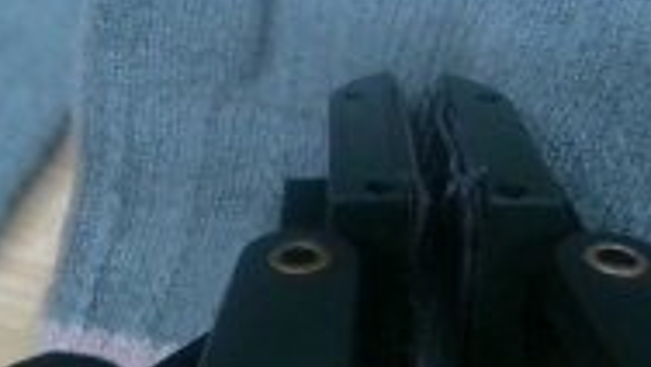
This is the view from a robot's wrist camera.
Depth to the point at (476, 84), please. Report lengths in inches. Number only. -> 3.8
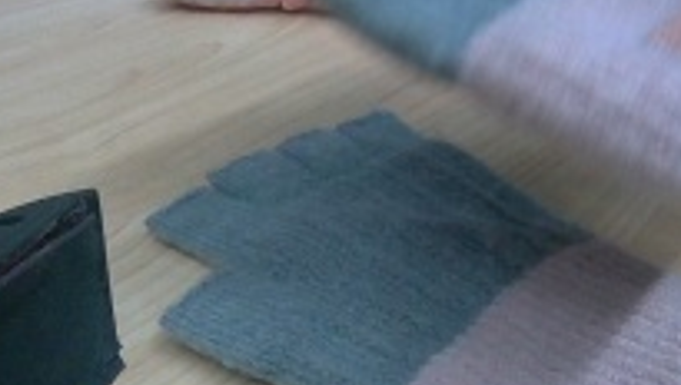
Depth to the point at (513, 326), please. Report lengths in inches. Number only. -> 6.4
